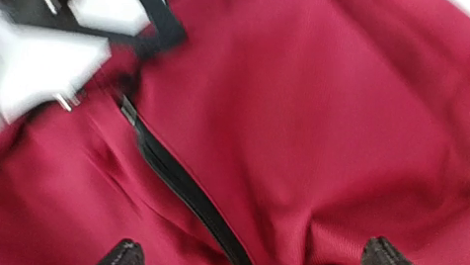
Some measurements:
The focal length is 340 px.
Relative to the red cloth at [339, 109], is the camera's pointing error a leftward one?
(1) no (2) yes
(2) yes

Would tapping the red cloth at [339, 109] from the left move it closer to the middle of the image?
(1) yes (2) no
(2) no

